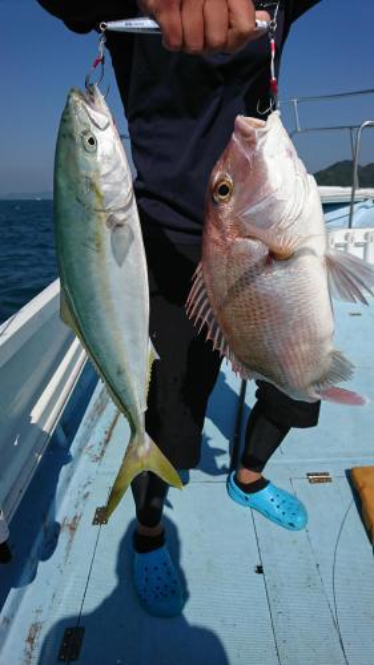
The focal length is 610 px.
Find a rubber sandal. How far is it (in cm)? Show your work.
Position in the image: (272, 504)
Edges: (228, 484), (306, 520)
Size in pixels = √((306 − 228)² + (520 − 484)²) = 86 px
True size ≈ 22.3 cm
Depth = focal length × true size ÷ size in pixels = 610 × 22.3 ÷ 86 = 158.2 cm
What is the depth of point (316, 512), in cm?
158.0
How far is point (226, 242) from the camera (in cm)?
95.4
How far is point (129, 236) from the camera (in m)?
0.89
